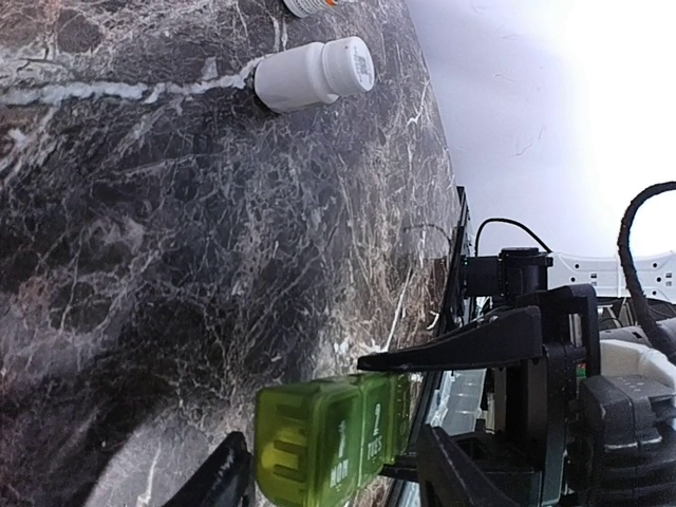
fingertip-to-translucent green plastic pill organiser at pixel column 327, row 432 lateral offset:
Left: 0.3 cm.
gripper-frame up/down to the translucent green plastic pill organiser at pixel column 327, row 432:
Up: 0.6 cm.
